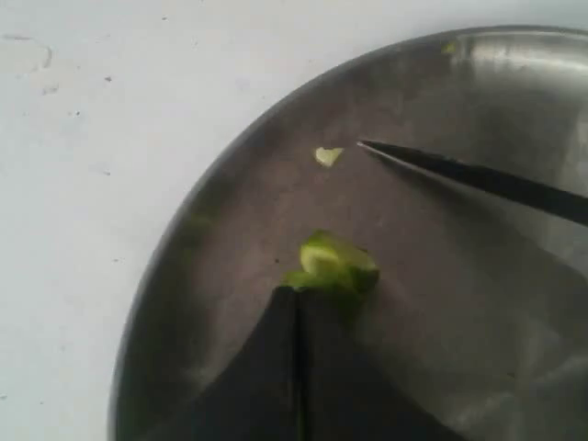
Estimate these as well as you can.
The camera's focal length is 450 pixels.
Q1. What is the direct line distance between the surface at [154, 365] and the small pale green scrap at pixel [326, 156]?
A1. 9.7 cm

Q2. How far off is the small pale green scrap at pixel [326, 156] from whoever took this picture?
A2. 17.7 cm

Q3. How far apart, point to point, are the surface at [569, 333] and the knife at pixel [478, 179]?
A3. 5.9 cm

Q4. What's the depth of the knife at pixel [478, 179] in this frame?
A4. 16.7 cm

